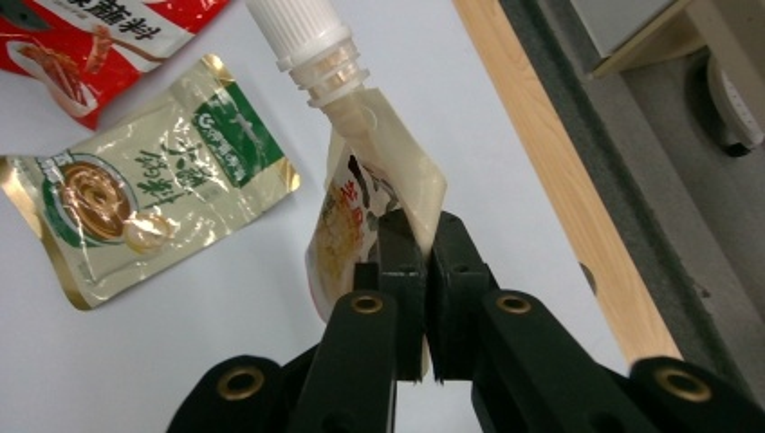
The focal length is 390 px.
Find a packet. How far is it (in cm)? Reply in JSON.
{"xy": [152, 190], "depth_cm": 28.9}
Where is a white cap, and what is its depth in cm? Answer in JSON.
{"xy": [302, 26], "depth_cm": 7.9}
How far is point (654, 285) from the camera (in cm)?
120.6
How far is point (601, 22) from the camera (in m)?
1.307
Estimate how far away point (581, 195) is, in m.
0.441
